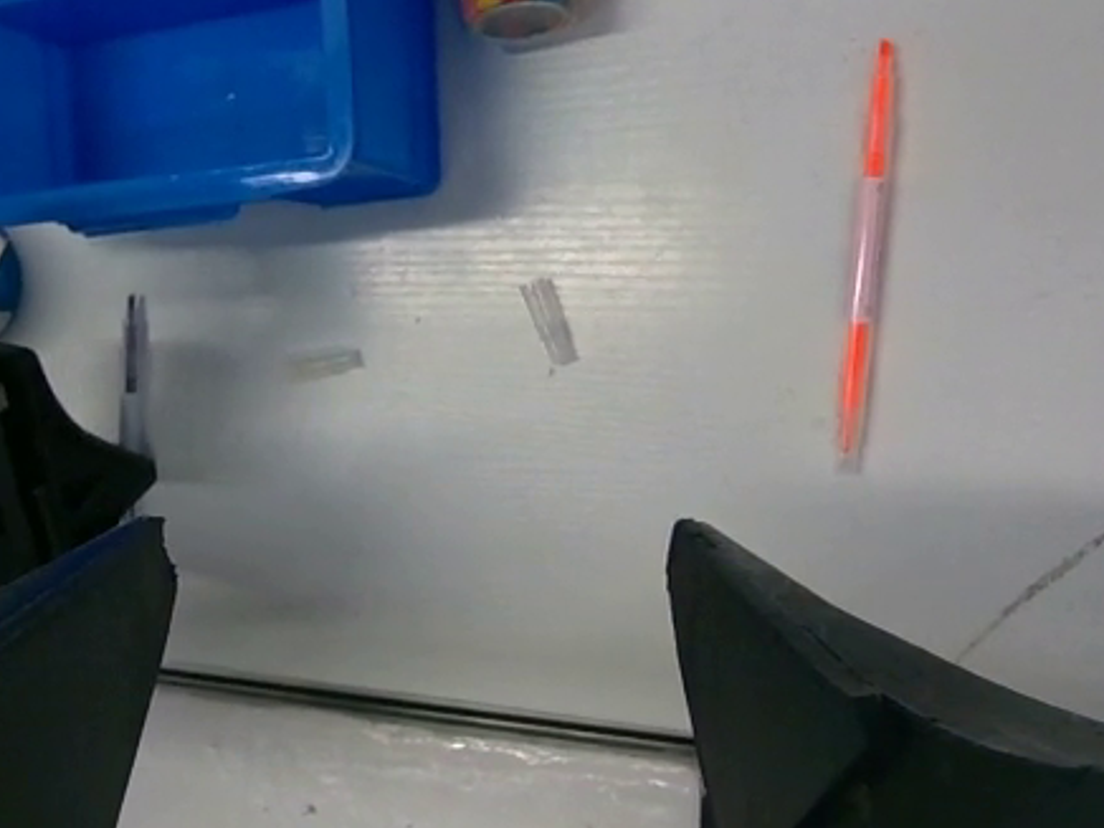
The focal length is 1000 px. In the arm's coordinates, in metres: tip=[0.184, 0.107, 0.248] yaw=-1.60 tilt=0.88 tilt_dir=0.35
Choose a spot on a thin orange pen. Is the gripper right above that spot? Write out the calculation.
Thin orange pen: at (879, 117)
Spot straight below the gripper: (707, 423)
Error right in the image ≈ 0.055 m
Error up in the image ≈ 0.105 m
Image right, in the arm's axes = (cos(yaw), sin(yaw)) = (cos(-1.60), sin(-1.60)) = (-0.029, -1.000)
Image up, in the arm's axes = (-sin(yaw), cos(yaw)) = (1.000, -0.029)
Move = error right × image right + error up × image up = 0.055 × (-0.029, -1.000) + 0.105 × (1.000, -0.029) = (0.103, -0.058) m
New position = tip + move = (0.184, 0.107) + (0.103, -0.058) = (0.287, 0.049) m
Distance to move = √(0.103² + (-0.058)²) = 0.118 m
Lined up (within 0.02 m)? 0.118 ≥ 0.02, so no
